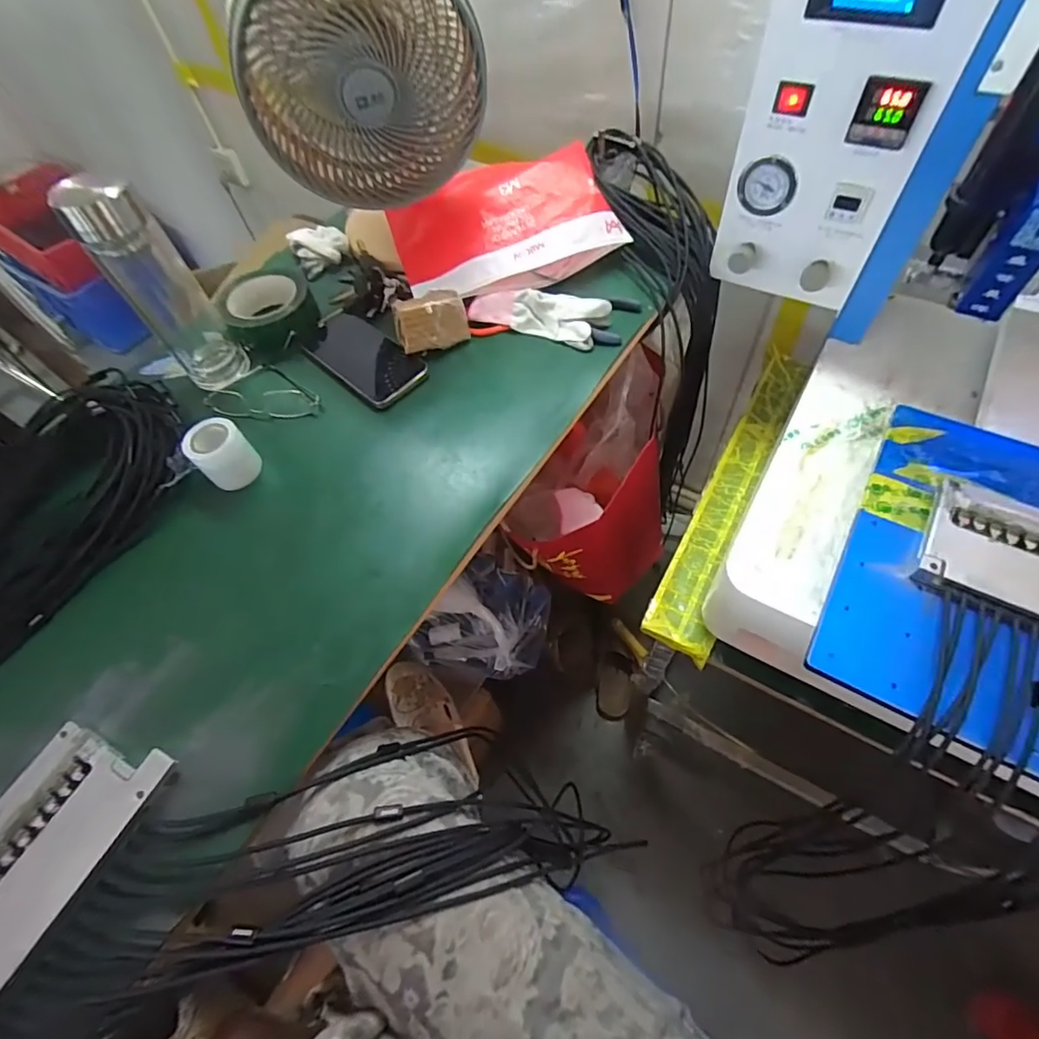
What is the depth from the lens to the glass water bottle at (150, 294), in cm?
54.2
